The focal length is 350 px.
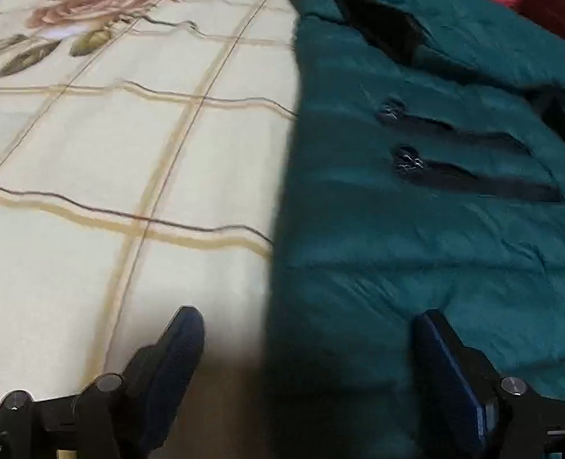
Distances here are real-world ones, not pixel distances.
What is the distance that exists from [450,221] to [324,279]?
0.066 meters

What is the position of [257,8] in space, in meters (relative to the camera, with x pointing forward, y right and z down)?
(0.329, -0.031, -0.239)

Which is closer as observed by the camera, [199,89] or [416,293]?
[416,293]

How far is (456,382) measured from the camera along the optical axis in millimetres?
74

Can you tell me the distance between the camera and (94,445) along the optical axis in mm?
54

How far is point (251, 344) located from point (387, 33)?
0.228 m

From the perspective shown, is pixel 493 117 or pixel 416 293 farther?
pixel 493 117

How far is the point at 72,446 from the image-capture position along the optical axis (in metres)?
0.062

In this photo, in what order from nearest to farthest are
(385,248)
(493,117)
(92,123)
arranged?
1. (385,248)
2. (92,123)
3. (493,117)

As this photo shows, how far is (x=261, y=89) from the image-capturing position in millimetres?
228

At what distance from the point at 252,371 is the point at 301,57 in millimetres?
211

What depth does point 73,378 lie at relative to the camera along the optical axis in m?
0.108

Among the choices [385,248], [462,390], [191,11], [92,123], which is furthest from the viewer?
[191,11]

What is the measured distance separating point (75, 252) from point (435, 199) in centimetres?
16.3

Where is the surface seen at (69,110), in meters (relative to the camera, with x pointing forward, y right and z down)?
(0.193, -0.142, -0.078)

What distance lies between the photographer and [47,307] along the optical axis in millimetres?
122

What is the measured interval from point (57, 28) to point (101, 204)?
0.280m

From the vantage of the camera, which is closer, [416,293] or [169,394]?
[169,394]

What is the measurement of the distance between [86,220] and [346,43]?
212 millimetres

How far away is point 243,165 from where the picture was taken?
18.4 centimetres

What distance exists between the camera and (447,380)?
79mm

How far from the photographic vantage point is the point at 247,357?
12.6cm

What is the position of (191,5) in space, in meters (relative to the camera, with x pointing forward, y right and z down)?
(0.317, -0.103, -0.240)
